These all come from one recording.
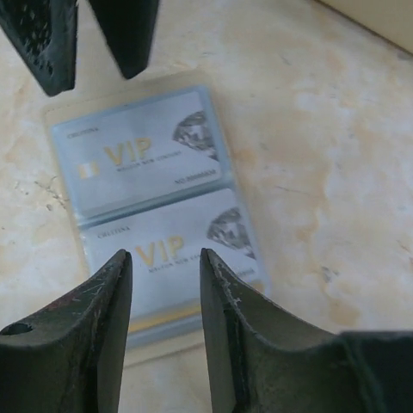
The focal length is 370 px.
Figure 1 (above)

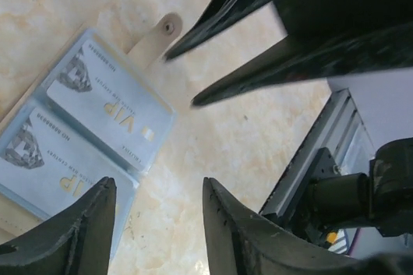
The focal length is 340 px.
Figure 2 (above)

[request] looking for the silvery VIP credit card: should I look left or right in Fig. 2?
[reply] left
